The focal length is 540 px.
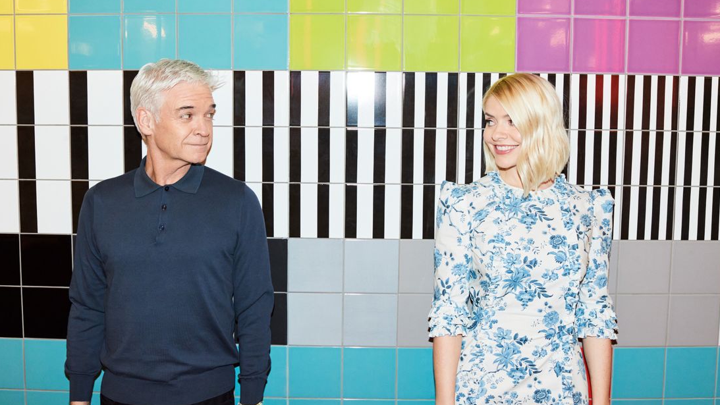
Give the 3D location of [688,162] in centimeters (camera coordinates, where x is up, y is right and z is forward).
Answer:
(16, 135, 225)

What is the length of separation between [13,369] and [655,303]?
8.88ft

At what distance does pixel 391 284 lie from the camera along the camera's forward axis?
221cm

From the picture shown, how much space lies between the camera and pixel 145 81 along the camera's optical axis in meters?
1.61

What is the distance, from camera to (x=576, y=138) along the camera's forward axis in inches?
87.0

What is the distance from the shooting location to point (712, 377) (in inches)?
90.6

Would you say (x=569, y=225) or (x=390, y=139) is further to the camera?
(x=390, y=139)

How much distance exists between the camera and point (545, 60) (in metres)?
2.18

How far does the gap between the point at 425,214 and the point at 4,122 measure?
69.6 inches

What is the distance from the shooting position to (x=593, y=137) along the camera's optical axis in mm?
2215

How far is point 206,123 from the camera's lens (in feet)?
5.45

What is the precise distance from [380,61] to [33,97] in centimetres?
142

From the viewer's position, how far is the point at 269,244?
2188 mm

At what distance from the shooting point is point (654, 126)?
7.31 ft

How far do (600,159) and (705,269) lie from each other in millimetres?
653

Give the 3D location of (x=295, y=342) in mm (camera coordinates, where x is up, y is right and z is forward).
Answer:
(-578, -266, 2218)

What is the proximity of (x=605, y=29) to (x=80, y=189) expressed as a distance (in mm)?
2231

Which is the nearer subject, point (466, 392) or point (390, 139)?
point (466, 392)

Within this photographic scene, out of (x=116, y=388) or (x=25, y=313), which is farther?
(x=25, y=313)

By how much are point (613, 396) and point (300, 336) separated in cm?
133

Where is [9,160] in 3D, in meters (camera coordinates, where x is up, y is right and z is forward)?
(0.17, -1.45, 2.20)
